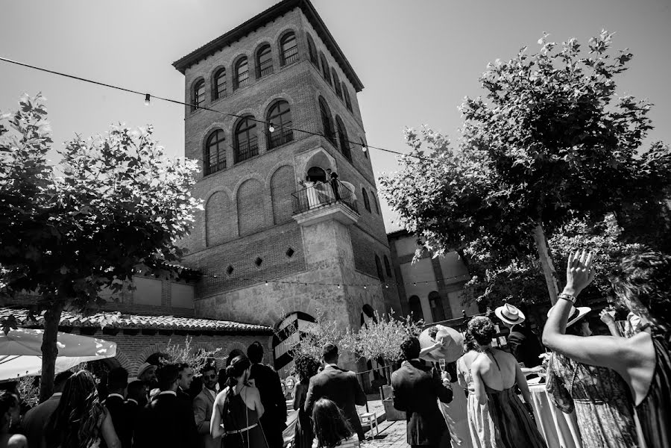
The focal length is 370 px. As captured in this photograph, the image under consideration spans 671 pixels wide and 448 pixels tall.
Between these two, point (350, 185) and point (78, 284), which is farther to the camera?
point (350, 185)

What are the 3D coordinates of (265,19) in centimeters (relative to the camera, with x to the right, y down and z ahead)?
(-398, -1168, 2114)

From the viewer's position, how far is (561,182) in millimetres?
7121

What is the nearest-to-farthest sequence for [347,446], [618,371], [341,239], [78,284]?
[618,371] < [347,446] < [78,284] < [341,239]

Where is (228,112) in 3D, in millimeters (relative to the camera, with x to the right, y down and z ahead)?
(-5914, -6161, 20469)

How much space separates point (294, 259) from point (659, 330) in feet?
49.8

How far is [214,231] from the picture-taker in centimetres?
1886

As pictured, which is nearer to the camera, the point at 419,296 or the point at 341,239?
the point at 341,239

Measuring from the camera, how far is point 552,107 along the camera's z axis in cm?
716

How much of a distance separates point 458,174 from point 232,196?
12934mm

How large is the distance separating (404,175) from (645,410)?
28.7 ft

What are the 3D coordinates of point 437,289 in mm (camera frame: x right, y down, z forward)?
(6175, 3958, 22469)

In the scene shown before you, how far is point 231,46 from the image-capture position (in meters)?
22.3

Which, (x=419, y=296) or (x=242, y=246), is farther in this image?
(x=419, y=296)

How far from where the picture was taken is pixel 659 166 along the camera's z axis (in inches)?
304

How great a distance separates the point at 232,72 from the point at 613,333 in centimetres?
2213

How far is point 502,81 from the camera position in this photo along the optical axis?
8031 millimetres

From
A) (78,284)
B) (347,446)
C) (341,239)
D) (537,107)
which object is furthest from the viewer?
(341,239)

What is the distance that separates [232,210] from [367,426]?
1285 centimetres

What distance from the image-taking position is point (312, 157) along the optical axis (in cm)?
1728

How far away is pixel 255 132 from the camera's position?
19.7 metres

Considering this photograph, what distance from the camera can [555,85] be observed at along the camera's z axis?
290 inches

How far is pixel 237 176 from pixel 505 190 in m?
14.3
